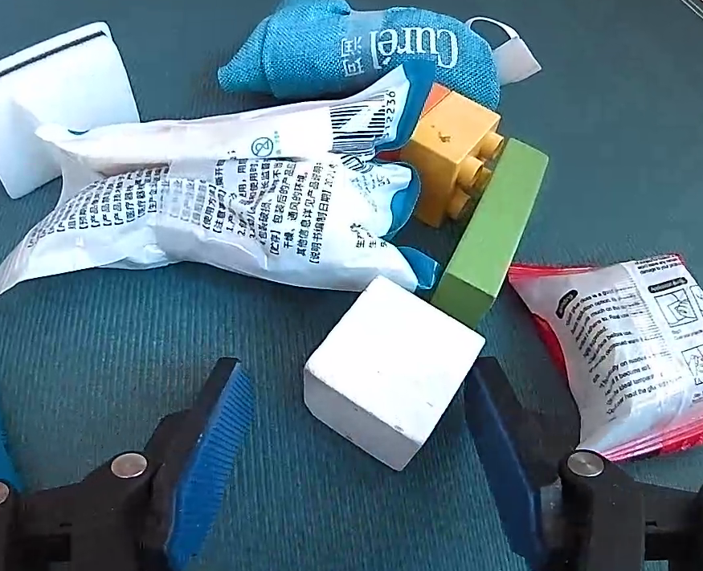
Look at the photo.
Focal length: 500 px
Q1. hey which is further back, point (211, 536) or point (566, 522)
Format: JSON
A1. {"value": "point (211, 536)"}

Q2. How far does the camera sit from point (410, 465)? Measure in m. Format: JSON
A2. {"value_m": 0.120}

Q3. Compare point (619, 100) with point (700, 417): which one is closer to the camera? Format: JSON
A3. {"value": "point (700, 417)"}

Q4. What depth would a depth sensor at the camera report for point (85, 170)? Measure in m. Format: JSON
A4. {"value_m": 0.128}

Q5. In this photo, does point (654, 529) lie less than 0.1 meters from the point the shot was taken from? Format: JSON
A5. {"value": true}

